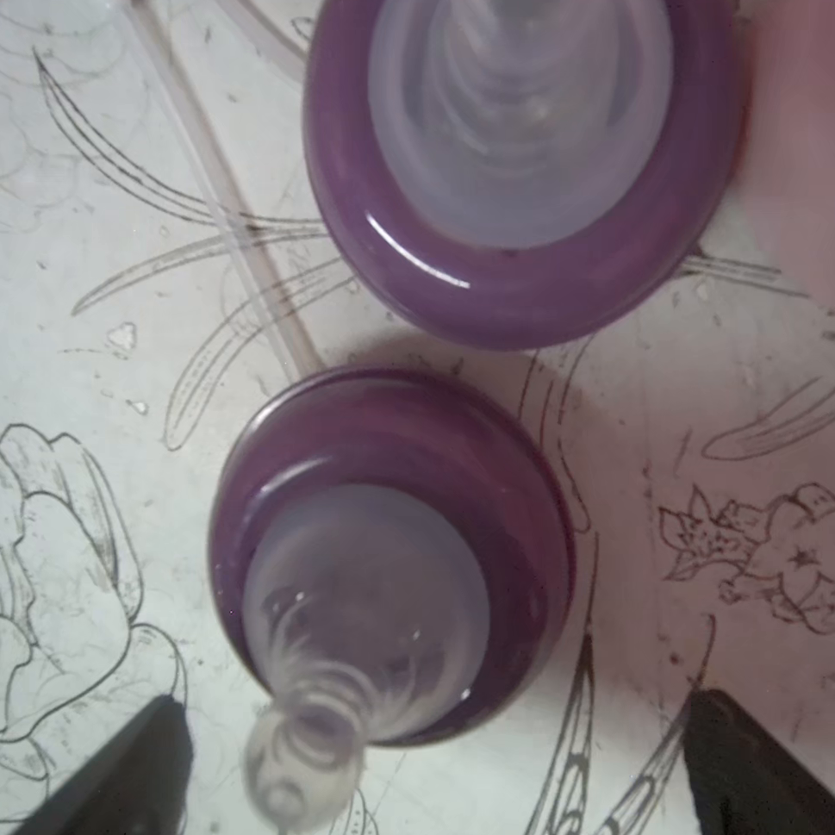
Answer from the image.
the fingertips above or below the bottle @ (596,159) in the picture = below
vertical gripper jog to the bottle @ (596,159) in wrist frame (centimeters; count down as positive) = -8.0
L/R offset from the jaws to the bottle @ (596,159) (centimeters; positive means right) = 2.0
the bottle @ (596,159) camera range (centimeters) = 7.6
